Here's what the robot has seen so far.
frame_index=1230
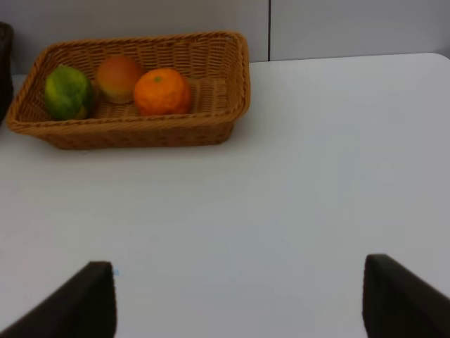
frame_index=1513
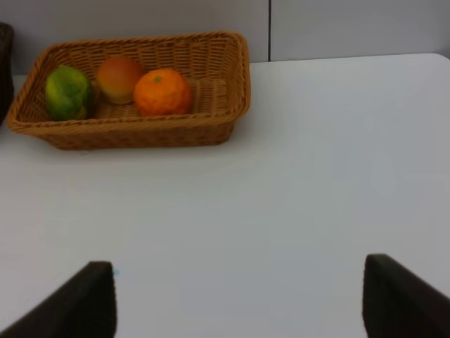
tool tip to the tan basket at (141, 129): 401 mm
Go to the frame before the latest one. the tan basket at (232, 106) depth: 544 mm
